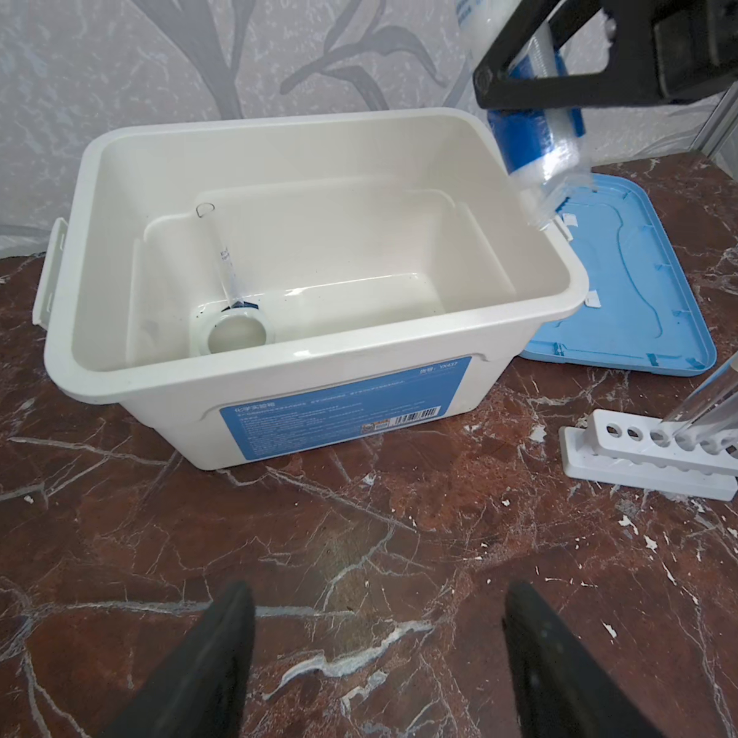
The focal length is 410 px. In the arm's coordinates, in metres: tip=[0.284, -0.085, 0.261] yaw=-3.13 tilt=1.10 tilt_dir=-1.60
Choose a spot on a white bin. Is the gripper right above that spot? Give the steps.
White bin: at (401, 275)
Going straight down, the gripper lands at: (350, 666)
Gap right in the image ≈ 0.049 m
Gap up in the image ≈ 0.364 m
Image right, in the arm's axes = (cos(yaw), sin(yaw)) = (cos(-3.13), sin(-3.13)) = (-1.000, -0.012)
Image up, in the arm's axes = (-sin(yaw), cos(yaw)) = (0.012, -1.000)
Move = gap right × image right + gap up × image up = 0.049 × (-1.000, -0.012) + 0.364 × (0.012, -1.000) = (-0.045, -0.365) m
Goal = tip + move = (0.284, -0.085) + (-0.045, -0.365) = (0.239, -0.450) m
Length of the move = √((-0.045)² + (-0.365)²) = 0.368 m
Lined up (within 0.02 m)? 0.368 ≥ 0.02, so no
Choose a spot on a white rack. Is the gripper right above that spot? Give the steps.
White rack: at (614, 452)
Going straight down, the gripper lands at: (350, 666)
Gap right in the image ≈ 0.220 m
Gap up in the image ≈ 0.138 m
Image right, in the arm's axes = (cos(yaw), sin(yaw)) = (cos(-3.13), sin(-3.13)) = (-1.000, -0.012)
Image up, in the arm's axes = (-sin(yaw), cos(yaw)) = (0.012, -1.000)
Move = gap right × image right + gap up × image up = 0.220 × (-1.000, -0.012) + 0.138 × (0.012, -1.000) = (-0.218, -0.141) m
Goal = tip + move = (0.284, -0.085) + (-0.218, -0.141) = (0.066, -0.226) m
Length of the move = √((-0.218)² + (-0.141)²) = 0.260 m
Lined up (within 0.02 m)? 0.260 ≥ 0.02, so no
